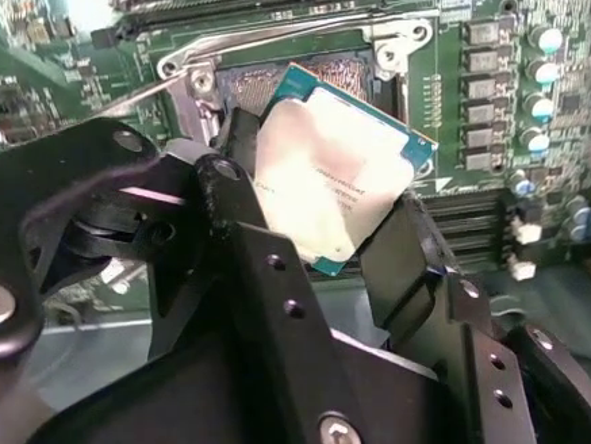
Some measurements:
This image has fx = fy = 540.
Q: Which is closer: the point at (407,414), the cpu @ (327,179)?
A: The point at (407,414).
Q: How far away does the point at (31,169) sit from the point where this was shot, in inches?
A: 3.3 inches.
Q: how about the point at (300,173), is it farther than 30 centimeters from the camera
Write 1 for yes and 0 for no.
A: 0
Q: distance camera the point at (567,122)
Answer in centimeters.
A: 21.8 centimeters.
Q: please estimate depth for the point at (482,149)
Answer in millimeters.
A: 221 millimeters.
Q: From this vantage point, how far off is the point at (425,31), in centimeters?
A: 19.8 centimeters.
